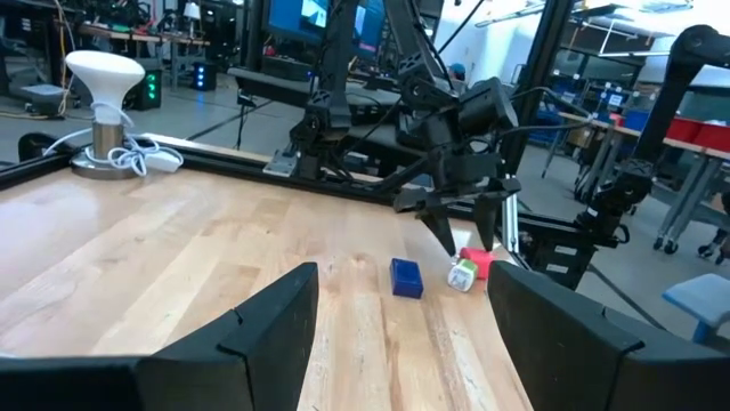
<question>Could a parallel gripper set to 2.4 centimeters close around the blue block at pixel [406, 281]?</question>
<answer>nope</answer>
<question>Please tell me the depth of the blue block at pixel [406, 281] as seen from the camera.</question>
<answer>0.431 meters</answer>
